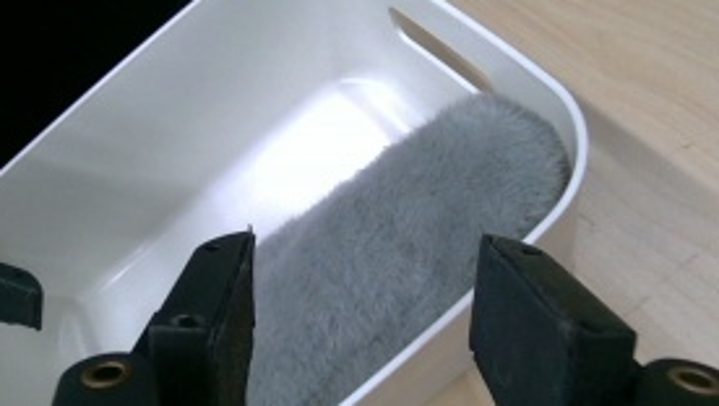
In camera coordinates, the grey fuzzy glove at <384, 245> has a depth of 20.9 cm.
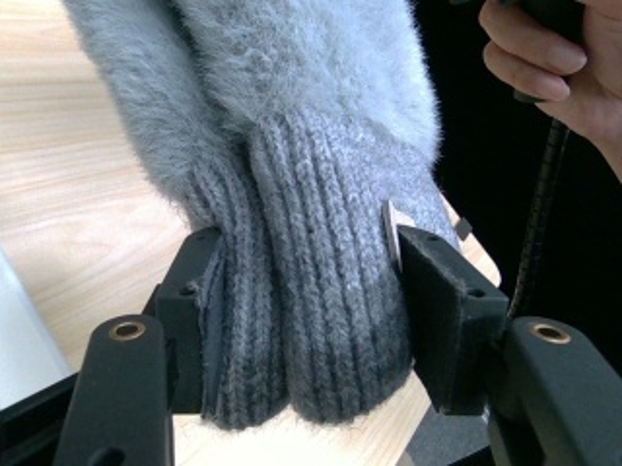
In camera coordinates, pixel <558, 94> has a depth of 22.0 cm.
